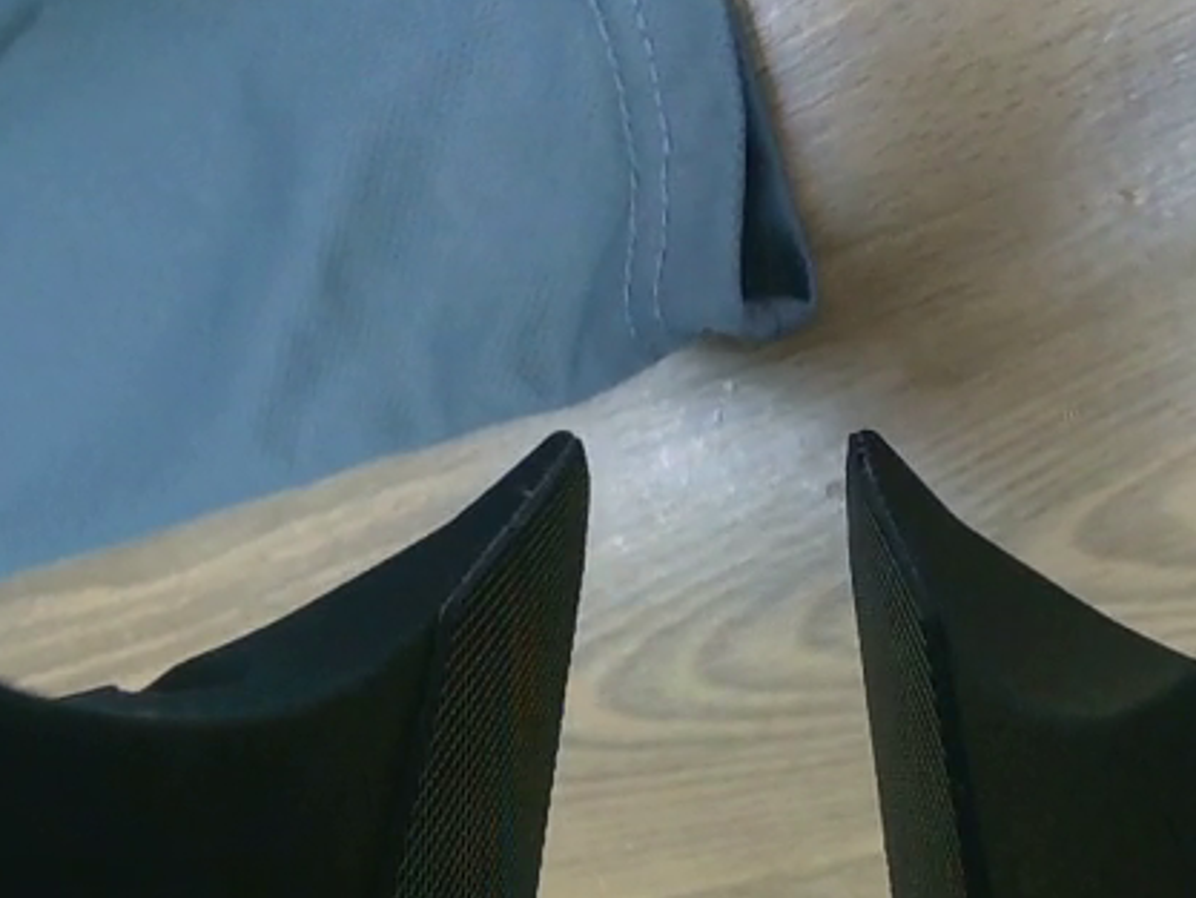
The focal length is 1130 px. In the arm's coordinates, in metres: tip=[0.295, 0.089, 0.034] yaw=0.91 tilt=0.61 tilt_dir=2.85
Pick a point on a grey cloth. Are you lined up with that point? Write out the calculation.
Grey cloth: at (299, 121)
Spot straight below the gripper: (751, 401)
Error right in the image ≈ -0.069 m
Error up in the image ≈ 0.040 m
Image right, in the arm's axes = (cos(yaw), sin(yaw)) = (cos(0.91), sin(0.91)) = (0.614, 0.790)
Image up, in the arm's axes = (-sin(yaw), cos(yaw)) = (-0.790, 0.614)
Move = error right × image right + error up × image up = -0.069 × (0.614, 0.790) + 0.040 × (-0.790, 0.614) = (-0.074, -0.030) m
Goal = tip + move = (0.295, 0.089) + (-0.074, -0.030) = (0.221, 0.059) m
Distance to move = √((-0.074)² + (-0.030)²) = 0.080 m
Lined up (within 0.02 m)? 0.080 ≥ 0.02, so no
